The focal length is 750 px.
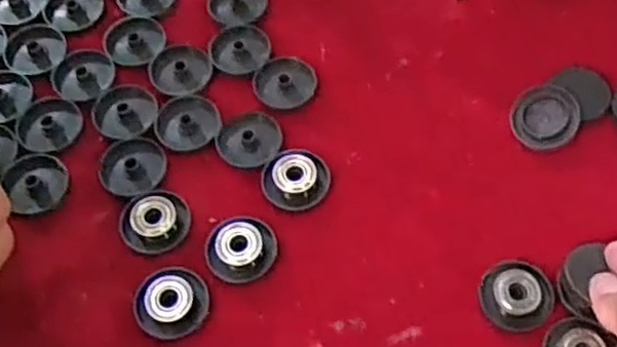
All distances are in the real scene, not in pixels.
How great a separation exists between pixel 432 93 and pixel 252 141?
10.0 cm

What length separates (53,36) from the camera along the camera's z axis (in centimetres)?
43.0

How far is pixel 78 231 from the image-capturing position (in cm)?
37.0

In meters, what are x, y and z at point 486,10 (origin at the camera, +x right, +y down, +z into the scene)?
(0.101, -0.092, 0.427)

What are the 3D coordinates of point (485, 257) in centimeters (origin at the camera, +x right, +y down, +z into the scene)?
(8.4, 4.0, 35.5)

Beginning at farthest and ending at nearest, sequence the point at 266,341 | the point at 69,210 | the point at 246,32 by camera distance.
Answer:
the point at 246,32
the point at 69,210
the point at 266,341

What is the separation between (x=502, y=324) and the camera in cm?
33.4

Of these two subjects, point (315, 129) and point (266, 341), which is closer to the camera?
point (266, 341)

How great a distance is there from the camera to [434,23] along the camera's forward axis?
426mm

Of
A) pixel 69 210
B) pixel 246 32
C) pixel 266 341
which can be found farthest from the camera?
pixel 246 32

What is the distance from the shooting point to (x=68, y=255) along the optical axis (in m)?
0.364

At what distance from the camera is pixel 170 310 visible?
0.335 m

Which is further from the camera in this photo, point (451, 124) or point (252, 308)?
point (451, 124)

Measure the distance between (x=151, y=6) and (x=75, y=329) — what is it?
190 mm

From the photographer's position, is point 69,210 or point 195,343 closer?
point 195,343

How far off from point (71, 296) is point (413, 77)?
207mm

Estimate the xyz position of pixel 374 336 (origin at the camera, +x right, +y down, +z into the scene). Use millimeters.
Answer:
(30, 73, 338)

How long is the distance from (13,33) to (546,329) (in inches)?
12.89

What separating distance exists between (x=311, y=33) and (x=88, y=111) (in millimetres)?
128

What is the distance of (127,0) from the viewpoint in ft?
1.439

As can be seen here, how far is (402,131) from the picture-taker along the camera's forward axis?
38.9 cm

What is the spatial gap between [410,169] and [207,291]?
0.382 ft

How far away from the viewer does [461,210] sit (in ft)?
1.200
